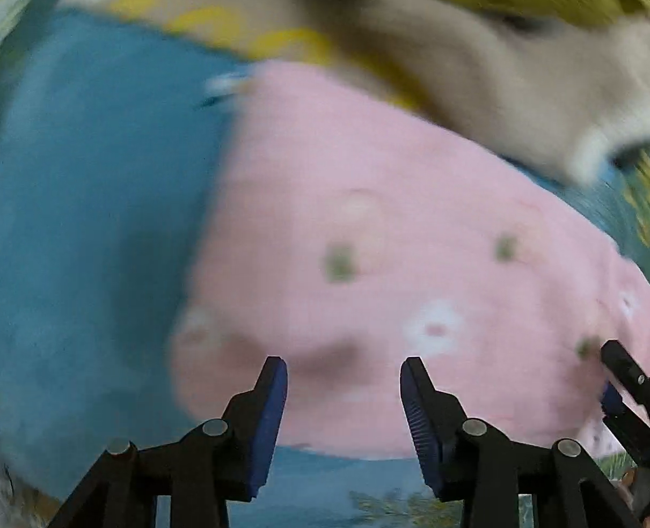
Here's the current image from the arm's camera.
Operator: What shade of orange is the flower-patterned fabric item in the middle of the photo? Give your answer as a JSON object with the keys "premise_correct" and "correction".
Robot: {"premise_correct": false, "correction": "The flower-patterned fabric item in the middle is pink, not orange."}
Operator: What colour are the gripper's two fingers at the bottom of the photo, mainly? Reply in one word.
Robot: Black
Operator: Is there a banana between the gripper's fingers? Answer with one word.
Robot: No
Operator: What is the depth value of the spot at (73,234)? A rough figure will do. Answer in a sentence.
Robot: The distance from the camera to the spot at (73,234) is 19 cm.
